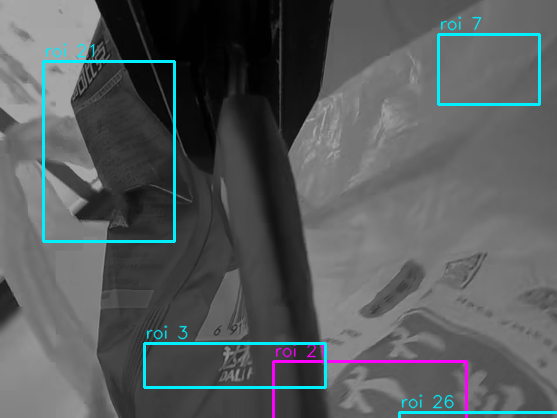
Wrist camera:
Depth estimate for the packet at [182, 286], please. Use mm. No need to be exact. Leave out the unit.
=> 118
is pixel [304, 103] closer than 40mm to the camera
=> No
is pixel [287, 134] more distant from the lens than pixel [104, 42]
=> No
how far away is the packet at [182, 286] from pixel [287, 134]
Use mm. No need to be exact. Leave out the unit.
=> 71
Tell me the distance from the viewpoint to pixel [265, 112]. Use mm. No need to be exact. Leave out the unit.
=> 65
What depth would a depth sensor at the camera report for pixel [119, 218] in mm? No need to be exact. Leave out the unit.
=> 129
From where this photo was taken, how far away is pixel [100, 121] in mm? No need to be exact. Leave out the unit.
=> 129
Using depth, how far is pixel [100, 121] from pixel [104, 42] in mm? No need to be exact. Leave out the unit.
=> 28
